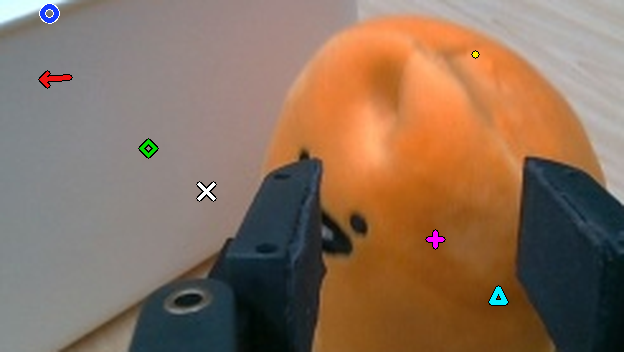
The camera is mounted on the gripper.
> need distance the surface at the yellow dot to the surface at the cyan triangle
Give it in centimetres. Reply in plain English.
Around 6.1 cm.
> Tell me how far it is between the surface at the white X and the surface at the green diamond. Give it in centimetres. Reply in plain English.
They're about 3.9 cm apart.
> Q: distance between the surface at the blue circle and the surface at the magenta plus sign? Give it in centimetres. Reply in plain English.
It's about 12.2 cm.
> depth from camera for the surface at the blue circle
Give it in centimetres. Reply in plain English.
Depth: 16.0 cm.
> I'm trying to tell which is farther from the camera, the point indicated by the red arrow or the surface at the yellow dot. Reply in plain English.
The point indicated by the red arrow is the more distant one.
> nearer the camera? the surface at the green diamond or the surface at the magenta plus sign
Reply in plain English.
That's the surface at the magenta plus sign.
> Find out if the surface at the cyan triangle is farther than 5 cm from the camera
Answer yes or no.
Yes.
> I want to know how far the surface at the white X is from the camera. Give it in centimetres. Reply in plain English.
Roughly 24.0 cm from the viewpoint.
